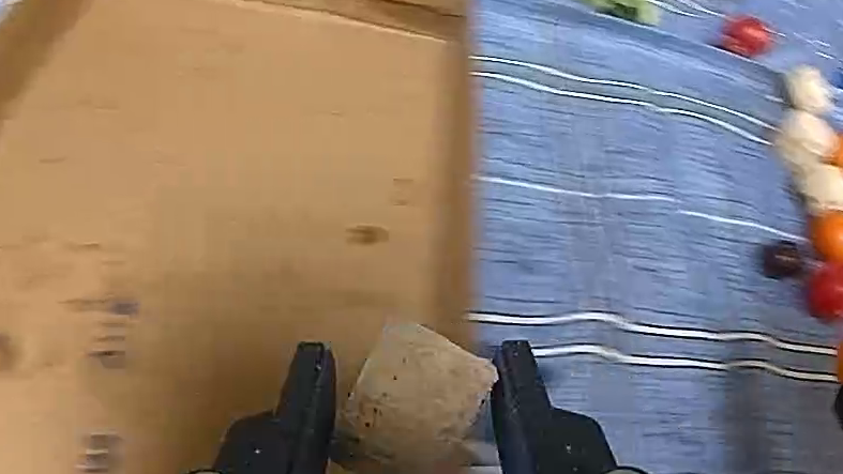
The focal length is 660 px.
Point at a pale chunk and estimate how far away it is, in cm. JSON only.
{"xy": [415, 408], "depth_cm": 10.1}
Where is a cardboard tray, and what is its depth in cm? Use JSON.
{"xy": [161, 218], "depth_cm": 23.5}
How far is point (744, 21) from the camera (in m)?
0.414
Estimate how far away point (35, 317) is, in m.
0.197
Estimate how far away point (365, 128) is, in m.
0.289
